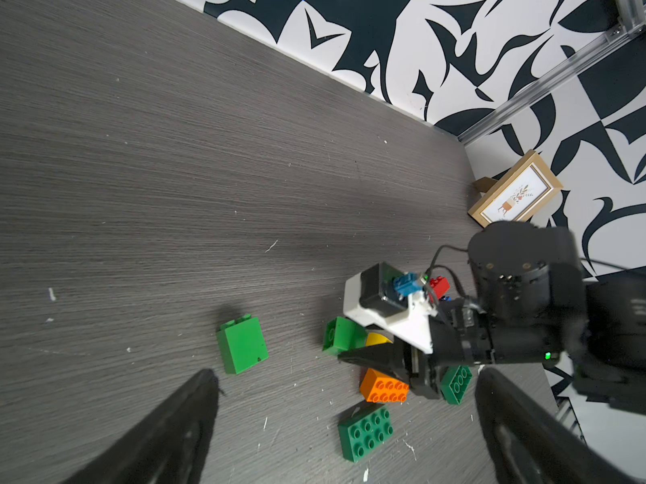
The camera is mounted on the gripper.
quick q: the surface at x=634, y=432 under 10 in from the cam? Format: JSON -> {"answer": false}
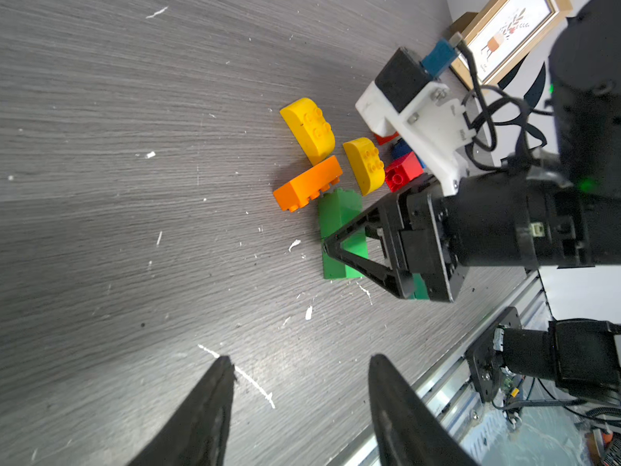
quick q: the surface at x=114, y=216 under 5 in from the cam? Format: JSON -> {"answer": false}
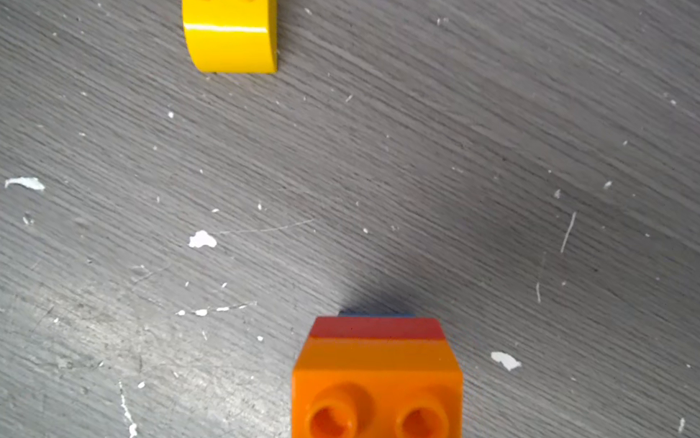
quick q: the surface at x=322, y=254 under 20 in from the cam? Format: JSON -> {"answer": true}
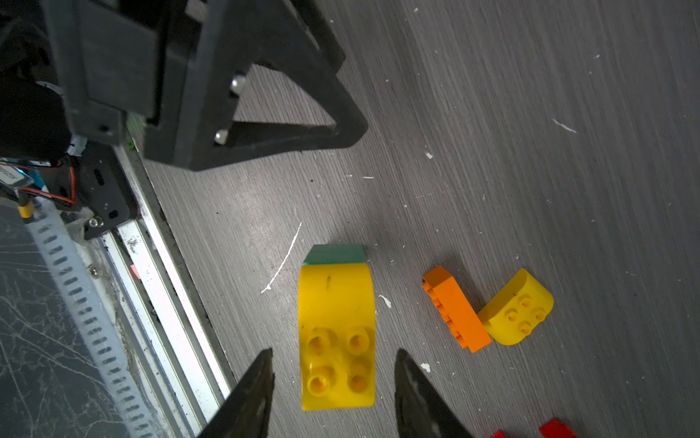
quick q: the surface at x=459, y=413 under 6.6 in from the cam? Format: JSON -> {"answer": false}
